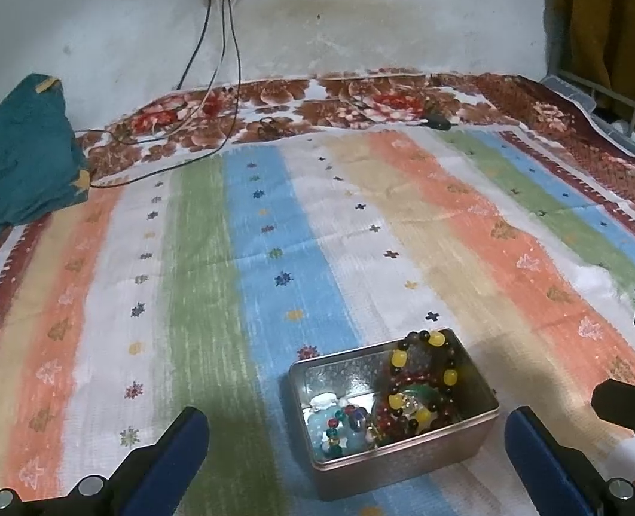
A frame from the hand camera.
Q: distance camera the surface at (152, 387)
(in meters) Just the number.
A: 0.327
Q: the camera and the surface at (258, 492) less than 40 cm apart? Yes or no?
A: yes
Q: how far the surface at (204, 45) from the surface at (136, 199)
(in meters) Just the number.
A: 0.571
